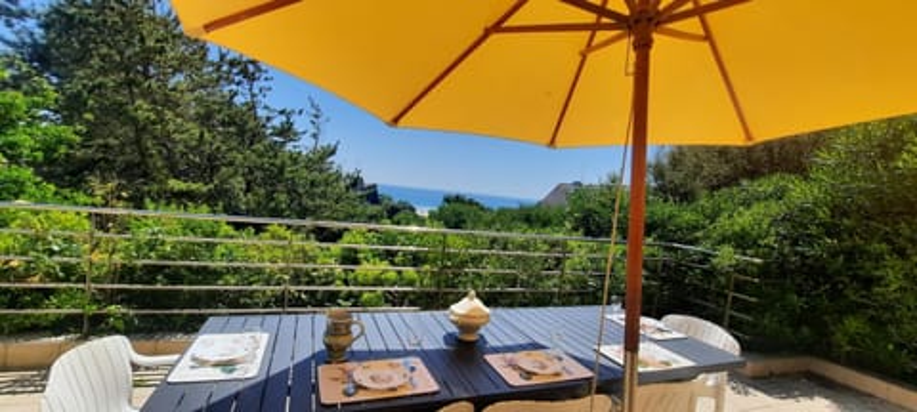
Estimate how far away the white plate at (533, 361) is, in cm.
171.3
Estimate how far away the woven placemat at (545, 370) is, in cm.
166.1
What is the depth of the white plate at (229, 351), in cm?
162.0
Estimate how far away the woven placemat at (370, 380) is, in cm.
145.2
